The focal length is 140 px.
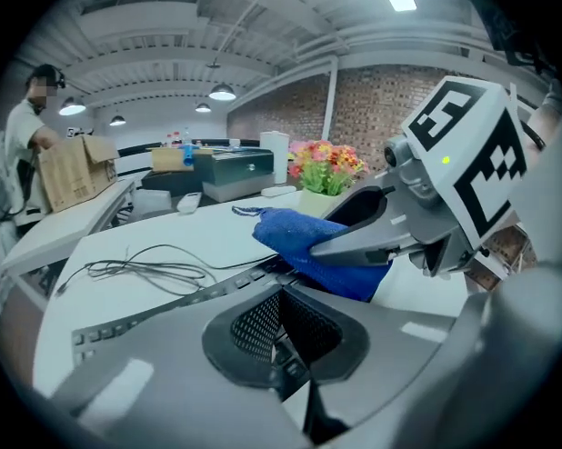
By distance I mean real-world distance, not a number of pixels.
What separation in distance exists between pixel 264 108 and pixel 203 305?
4209mm

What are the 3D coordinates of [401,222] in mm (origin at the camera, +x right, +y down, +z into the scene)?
(80, -1, 75)

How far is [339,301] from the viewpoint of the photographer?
0.074 metres

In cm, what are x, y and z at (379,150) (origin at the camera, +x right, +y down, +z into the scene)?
(129.0, -96.2, 143.3)

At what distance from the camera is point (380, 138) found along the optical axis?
1.371m

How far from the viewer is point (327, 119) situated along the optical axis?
1.744m

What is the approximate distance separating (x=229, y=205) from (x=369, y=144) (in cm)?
204.4

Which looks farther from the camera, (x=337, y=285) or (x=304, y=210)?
(x=304, y=210)

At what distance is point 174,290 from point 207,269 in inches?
2.14

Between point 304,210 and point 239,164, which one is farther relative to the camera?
point 239,164

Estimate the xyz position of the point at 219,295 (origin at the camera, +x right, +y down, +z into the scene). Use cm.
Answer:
(-6.2, 7.3, 12.4)

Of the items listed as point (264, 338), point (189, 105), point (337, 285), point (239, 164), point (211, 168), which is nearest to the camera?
point (264, 338)

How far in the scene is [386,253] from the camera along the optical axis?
8.6cm

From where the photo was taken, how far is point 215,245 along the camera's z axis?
225 millimetres

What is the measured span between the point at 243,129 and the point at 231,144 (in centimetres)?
459.5

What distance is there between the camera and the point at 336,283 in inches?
5.30

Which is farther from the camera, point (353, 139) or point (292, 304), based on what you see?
point (353, 139)

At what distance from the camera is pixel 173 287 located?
0.473 ft

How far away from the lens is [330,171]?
0.263m

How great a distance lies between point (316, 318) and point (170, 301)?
0.567ft

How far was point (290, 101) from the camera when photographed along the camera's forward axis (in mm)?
2261

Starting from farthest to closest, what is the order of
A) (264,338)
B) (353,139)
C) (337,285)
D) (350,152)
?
(353,139)
(350,152)
(337,285)
(264,338)

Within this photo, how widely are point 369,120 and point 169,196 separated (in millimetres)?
2272
